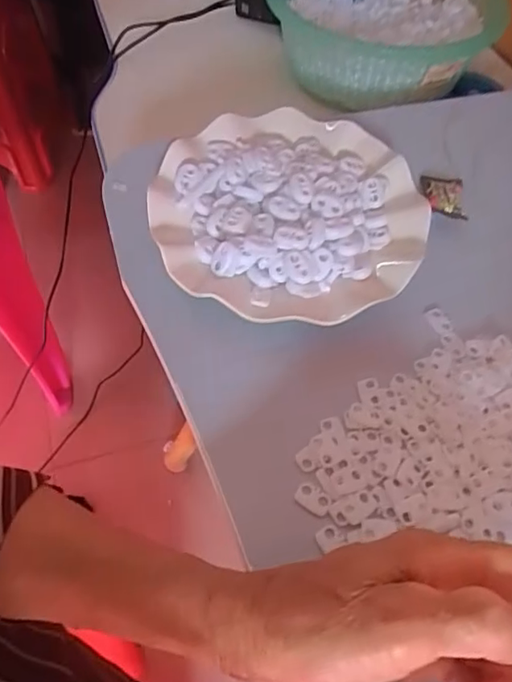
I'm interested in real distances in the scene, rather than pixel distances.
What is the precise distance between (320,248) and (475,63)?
15.31 inches

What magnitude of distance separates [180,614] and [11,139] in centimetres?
187.5

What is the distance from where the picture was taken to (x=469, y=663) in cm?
23.8

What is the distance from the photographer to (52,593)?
0.266 meters

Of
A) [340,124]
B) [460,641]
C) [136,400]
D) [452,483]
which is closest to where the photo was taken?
[460,641]

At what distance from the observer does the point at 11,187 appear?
146.0 cm

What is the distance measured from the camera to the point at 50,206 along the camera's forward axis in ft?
4.772

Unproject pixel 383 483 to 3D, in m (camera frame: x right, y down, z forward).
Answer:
(0.067, 0.075, 0.297)

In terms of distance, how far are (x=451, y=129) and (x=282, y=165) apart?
0.517 ft

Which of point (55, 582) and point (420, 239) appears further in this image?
point (420, 239)

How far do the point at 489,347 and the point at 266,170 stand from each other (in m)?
0.181

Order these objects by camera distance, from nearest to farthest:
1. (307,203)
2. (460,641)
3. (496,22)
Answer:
1. (460,641)
2. (307,203)
3. (496,22)

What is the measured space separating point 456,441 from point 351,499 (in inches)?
2.64

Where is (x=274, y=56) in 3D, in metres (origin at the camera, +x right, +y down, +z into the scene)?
(0.020, -0.305, 0.589)

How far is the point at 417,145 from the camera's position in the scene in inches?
16.72

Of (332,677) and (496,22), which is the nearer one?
(332,677)

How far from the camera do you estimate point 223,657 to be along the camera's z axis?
0.229m

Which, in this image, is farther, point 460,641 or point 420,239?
point 420,239

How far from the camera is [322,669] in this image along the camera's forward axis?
20.3 centimetres

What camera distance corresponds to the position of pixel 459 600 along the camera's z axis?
0.676ft

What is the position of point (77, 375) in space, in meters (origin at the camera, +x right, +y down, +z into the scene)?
(-0.405, 0.077, 1.284)

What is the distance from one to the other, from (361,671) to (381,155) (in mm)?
318

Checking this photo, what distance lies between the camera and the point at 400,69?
0.499 m
